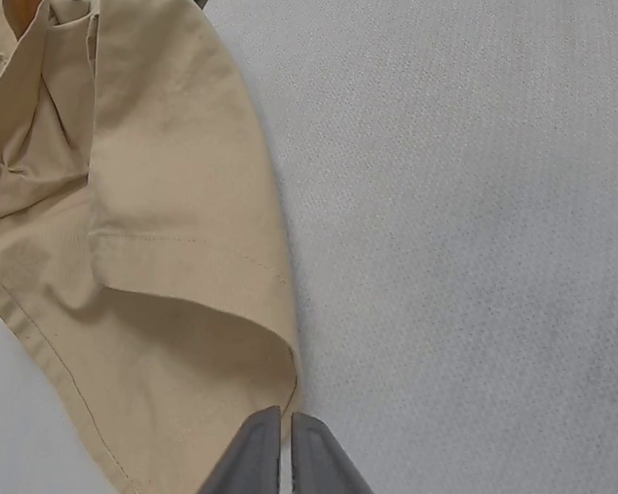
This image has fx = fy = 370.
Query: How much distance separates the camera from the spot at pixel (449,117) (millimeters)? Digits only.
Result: 131
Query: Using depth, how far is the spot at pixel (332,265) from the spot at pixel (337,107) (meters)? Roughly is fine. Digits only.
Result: 0.07
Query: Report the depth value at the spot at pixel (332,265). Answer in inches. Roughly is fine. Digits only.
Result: 5
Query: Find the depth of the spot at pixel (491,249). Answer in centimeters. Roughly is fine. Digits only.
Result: 11
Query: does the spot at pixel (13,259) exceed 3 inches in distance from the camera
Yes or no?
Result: yes
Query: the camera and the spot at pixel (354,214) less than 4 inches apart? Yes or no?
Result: no
